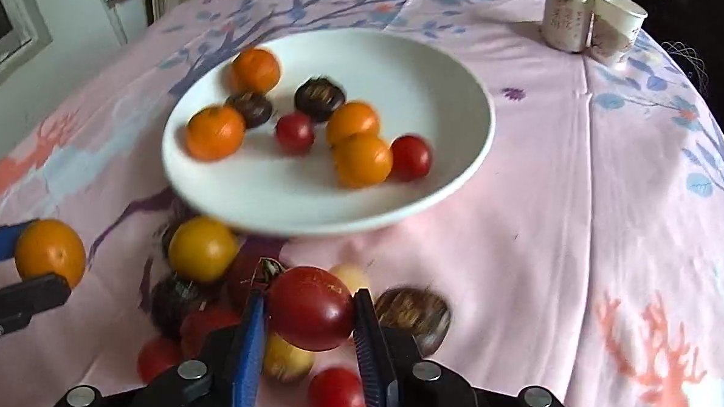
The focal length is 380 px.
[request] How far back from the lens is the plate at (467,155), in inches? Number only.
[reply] 8.9
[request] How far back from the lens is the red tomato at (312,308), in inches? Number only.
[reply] 4.3
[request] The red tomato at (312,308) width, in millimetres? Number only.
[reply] 27
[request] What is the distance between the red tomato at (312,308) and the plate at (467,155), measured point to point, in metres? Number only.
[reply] 0.167
